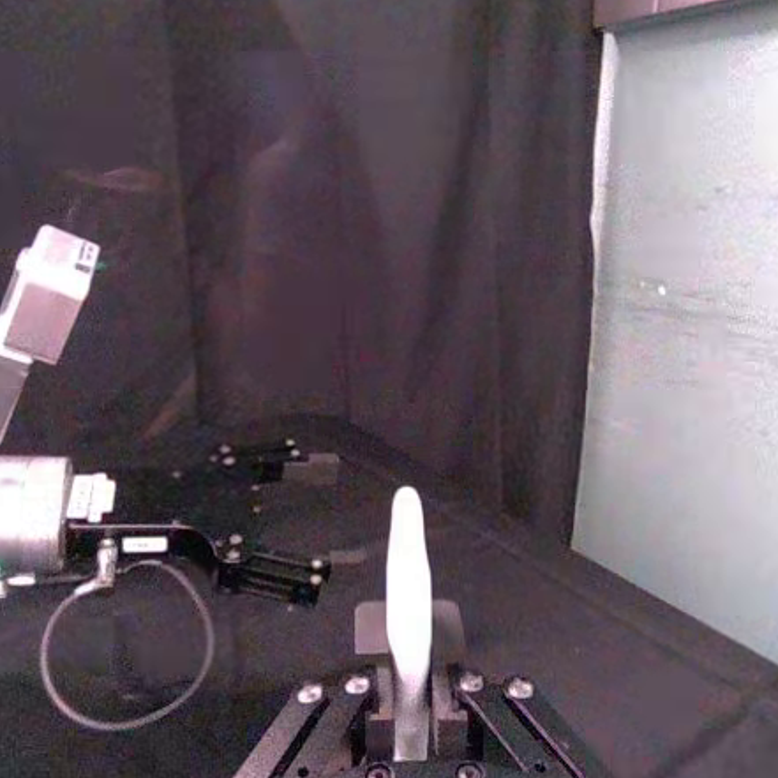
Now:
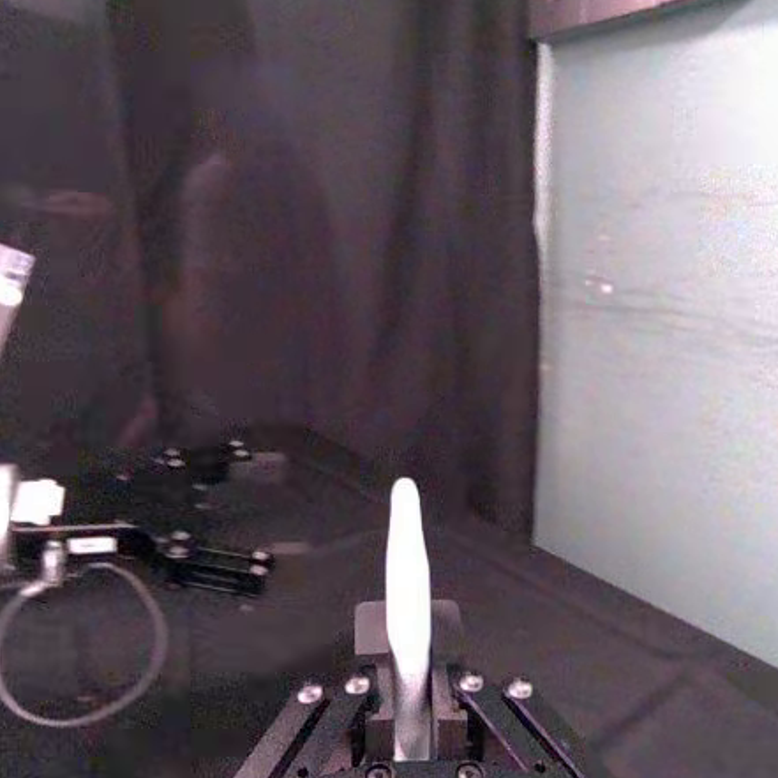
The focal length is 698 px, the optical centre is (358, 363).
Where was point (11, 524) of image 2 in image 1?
[65, 521]
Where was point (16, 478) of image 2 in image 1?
[70, 473]
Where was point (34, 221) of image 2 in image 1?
[88, 197]
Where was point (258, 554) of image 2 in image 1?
[315, 563]
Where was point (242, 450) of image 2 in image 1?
[295, 450]
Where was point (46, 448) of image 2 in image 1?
[86, 430]
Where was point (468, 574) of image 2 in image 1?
[516, 583]
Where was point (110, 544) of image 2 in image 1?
[163, 544]
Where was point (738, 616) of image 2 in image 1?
out of view
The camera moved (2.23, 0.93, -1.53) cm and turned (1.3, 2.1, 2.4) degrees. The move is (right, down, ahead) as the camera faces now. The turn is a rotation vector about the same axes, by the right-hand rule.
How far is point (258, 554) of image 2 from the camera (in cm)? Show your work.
In image 1: (315, 563)
Lens distortion: small
With the camera's turn undone = (315, 563) rotated by (-1.3, -2.1, -2.4) degrees = (298, 583)
Shift in x = 298 − 258 = 40 px
Pixels from centre = 298 − 358 = -60 px
Depth = (focal length × move right − pixels from centre × move ahead) / shift = (698 × 2.23 − (-60) × (-1.53)) / 40 = (1556.54 − 91.8) / 40 = 1464.74 / 40 = 36.6 cm
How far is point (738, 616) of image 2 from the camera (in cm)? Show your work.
In image 1: out of view, so can't triangulate
Estimated depth ≈ 75.3 cm
